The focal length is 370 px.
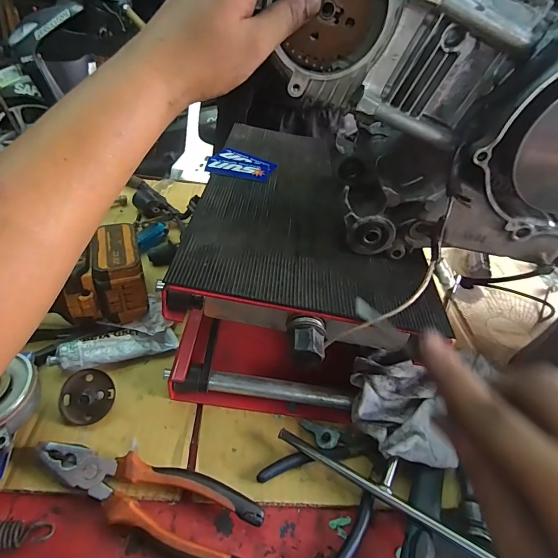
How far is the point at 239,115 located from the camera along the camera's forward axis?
61.1 cm

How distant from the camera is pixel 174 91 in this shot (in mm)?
225

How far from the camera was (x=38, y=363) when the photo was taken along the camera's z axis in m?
0.372

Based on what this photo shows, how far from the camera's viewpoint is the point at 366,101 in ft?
0.880

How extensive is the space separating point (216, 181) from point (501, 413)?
0.326 meters

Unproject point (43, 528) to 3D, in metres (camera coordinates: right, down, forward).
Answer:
(-0.186, 0.196, 0.287)

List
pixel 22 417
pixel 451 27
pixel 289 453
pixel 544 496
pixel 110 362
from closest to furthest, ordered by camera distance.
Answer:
pixel 544 496 < pixel 451 27 < pixel 22 417 < pixel 289 453 < pixel 110 362

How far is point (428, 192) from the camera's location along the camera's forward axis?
30.4cm

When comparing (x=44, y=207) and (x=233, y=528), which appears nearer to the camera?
(x=44, y=207)

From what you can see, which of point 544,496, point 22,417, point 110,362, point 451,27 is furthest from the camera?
point 110,362

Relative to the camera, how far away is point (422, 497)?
32.6 centimetres

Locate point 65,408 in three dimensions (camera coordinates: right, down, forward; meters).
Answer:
(-0.203, 0.123, 0.344)

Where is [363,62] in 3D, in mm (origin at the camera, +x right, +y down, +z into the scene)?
(61, -157, 265)

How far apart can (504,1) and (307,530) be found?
419 millimetres

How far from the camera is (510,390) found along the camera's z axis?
18.8 cm

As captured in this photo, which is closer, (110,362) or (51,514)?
(51,514)

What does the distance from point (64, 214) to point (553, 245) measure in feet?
1.235

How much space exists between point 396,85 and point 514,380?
21.0 centimetres

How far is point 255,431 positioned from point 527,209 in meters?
0.314

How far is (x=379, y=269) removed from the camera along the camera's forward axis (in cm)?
33.5

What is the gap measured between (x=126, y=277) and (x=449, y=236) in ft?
1.036

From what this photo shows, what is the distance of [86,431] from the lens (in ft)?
1.117

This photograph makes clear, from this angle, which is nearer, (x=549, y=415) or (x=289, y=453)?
(x=549, y=415)
